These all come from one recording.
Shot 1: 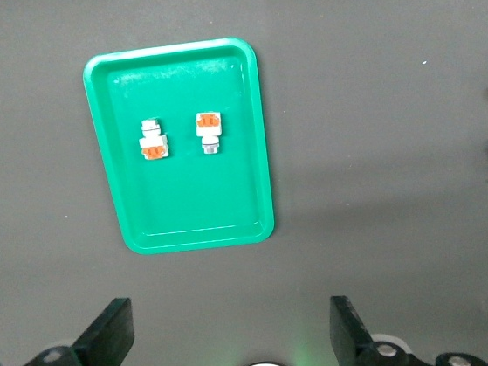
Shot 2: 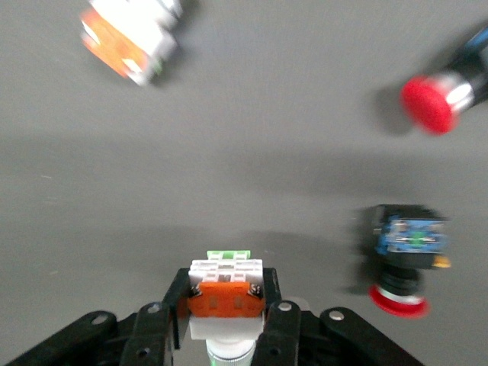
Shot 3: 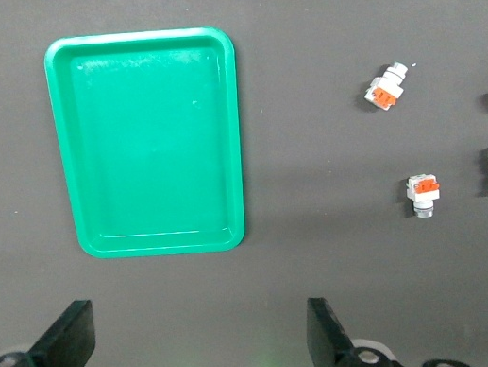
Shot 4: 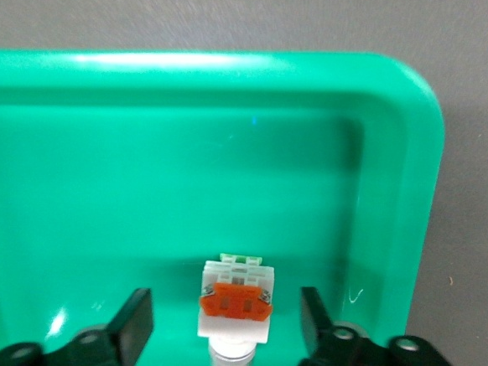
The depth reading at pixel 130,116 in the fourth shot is 16.4 centimetres.
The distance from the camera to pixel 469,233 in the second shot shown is 22.1 centimetres.
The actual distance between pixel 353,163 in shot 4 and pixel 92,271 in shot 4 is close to 16.2 centimetres.
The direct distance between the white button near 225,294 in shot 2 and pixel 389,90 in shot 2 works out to 16.2 centimetres.
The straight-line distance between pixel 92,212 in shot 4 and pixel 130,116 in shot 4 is 6.0 centimetres.
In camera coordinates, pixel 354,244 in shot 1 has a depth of 61.2 centimetres.
